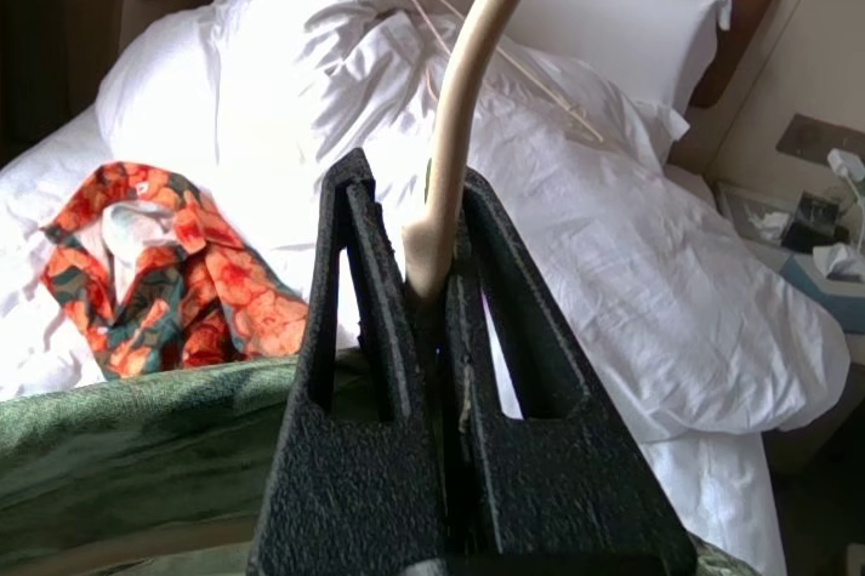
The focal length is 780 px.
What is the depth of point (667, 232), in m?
0.987
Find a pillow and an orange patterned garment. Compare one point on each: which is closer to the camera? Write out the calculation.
Pillow: at (615, 10), depth ≈ 136.0 cm
Orange patterned garment: at (205, 311), depth ≈ 91.2 cm
Comparison: 91.2 < 136.0
Closer to the camera: orange patterned garment
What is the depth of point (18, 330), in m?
0.960
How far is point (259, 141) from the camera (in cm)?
101.6
